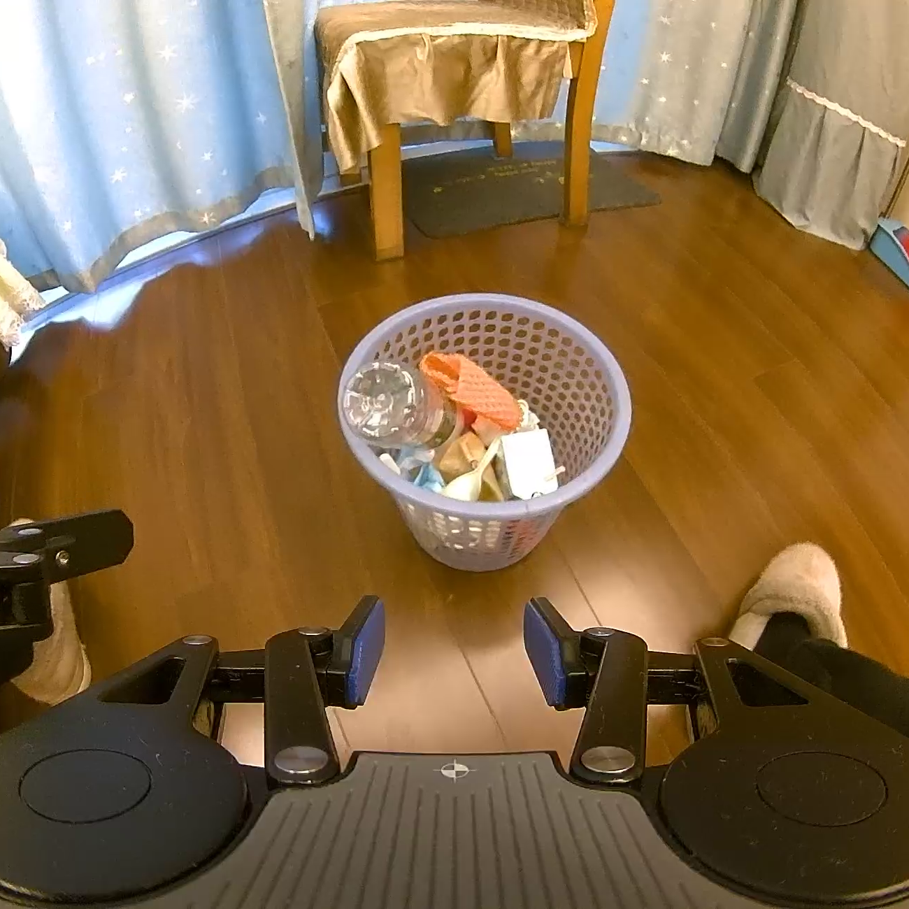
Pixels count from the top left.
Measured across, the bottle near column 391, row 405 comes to 6 centimetres.
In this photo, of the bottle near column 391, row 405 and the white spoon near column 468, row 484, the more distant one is the white spoon.
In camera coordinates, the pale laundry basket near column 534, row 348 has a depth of 52 centimetres.
